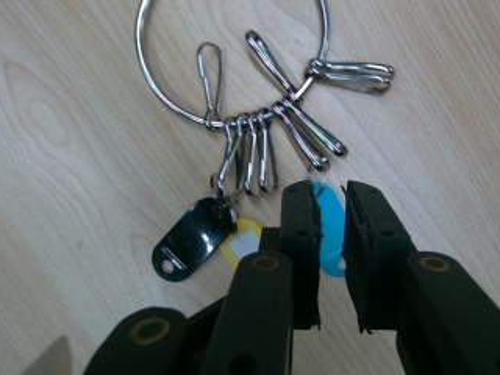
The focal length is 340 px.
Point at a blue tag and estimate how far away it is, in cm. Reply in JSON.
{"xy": [333, 214], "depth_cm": 15.9}
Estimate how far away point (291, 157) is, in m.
0.159
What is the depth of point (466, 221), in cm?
16.3
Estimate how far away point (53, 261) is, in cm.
16.0
